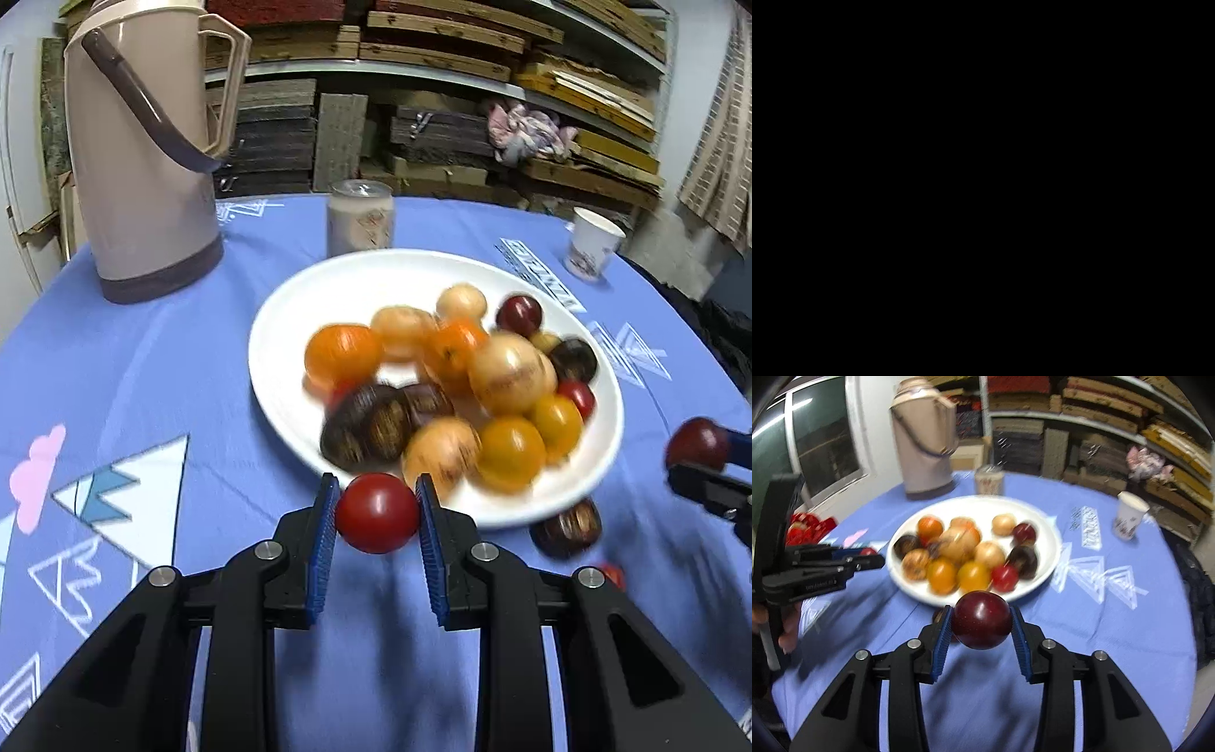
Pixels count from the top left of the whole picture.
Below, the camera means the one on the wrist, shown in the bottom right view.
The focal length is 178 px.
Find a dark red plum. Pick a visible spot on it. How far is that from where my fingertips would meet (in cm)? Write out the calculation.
Where the fingertips would meet: pixel (982, 615), depth ≈ 12.9 cm
Dark red plum: pixel (982, 619), depth ≈ 9.8 cm
Ahead = object depth - fingertip depth = 9.8 - 12.9 = -3.1 cm
Right of the fingertips ≈ 0.0 cm
Down from the fingertips ≈ -0.6 cm
Straight-line distance = √(ahead² + right² + down²) = √((-3.1)² + 0.0² + (-0.6)²) = 3.2 cm
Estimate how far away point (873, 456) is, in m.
1.02
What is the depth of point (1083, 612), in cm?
18.6
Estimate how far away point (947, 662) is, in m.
0.16
